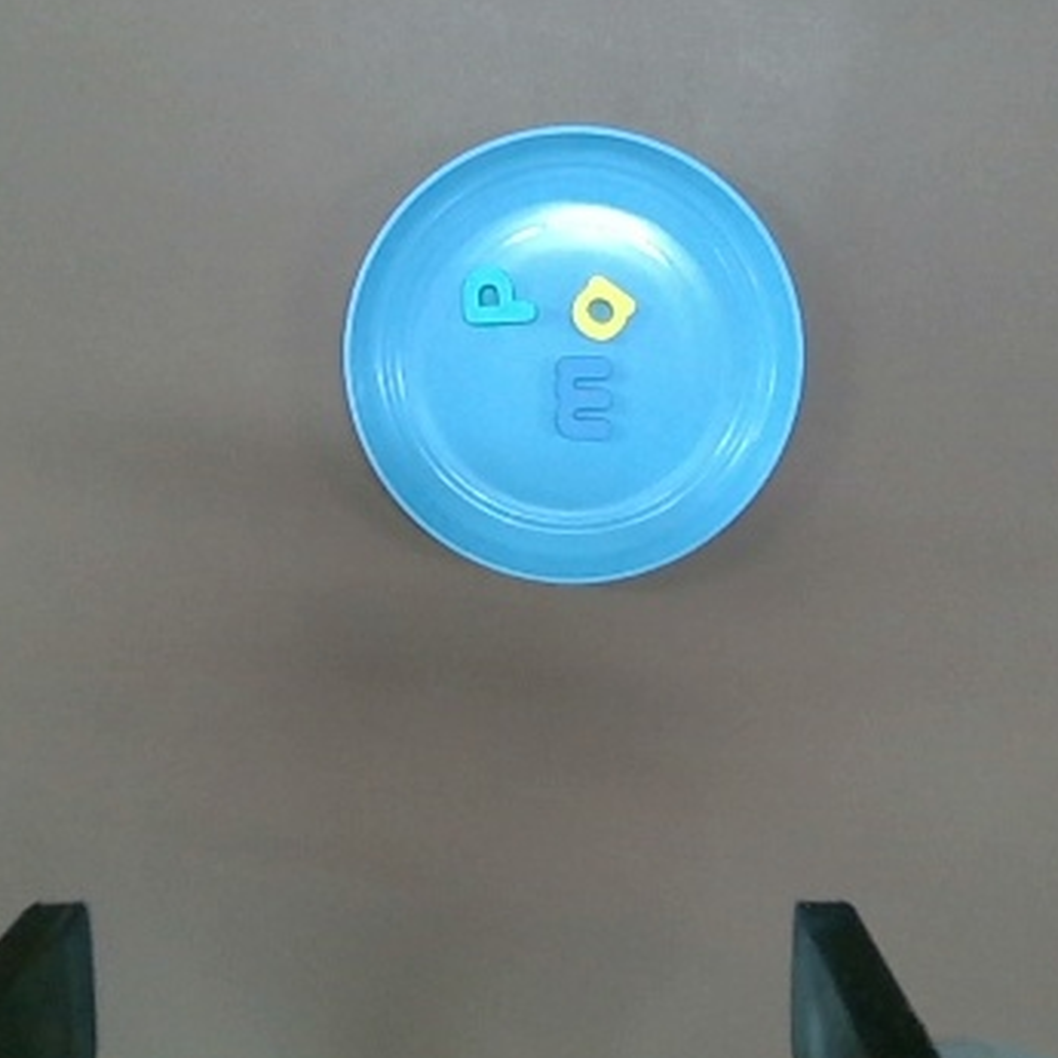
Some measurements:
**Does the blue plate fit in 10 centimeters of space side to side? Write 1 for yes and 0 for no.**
0

